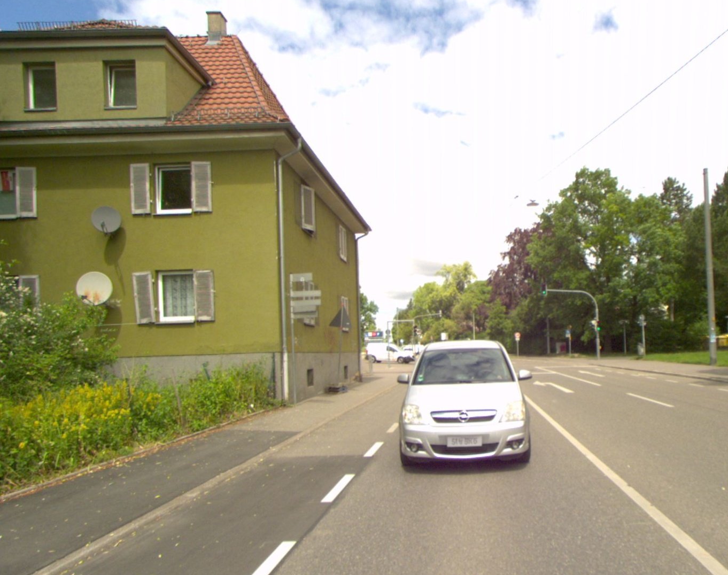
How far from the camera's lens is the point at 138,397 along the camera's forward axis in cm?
846

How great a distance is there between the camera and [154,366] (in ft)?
44.0

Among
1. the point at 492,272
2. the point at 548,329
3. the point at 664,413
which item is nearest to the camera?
the point at 664,413

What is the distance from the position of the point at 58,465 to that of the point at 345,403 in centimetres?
836

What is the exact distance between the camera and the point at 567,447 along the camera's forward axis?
272 inches

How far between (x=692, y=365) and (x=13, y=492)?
87.9 feet

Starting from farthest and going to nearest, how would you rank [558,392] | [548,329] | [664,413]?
[548,329] → [558,392] → [664,413]

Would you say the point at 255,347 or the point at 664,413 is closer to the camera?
the point at 664,413

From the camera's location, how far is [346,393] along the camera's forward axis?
54.3 ft

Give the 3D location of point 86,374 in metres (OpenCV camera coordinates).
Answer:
(-5.32, 1.81, 10.91)

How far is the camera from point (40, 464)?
21.3 ft

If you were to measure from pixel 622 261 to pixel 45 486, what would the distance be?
4339cm

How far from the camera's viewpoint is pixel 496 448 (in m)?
5.37

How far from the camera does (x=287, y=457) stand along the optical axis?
7736 mm

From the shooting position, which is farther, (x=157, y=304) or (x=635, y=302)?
(x=635, y=302)

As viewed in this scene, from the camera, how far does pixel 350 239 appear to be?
21.0 metres

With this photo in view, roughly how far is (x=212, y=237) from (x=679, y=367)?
2243 cm

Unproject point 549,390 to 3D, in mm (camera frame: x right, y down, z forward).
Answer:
(6183, 3391, 15007)

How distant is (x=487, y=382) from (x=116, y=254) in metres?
10.6

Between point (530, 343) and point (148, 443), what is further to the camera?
point (530, 343)

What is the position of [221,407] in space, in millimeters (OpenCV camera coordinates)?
(-2796, 2507, 10596)

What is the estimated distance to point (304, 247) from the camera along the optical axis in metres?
15.2

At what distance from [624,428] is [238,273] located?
32.1ft
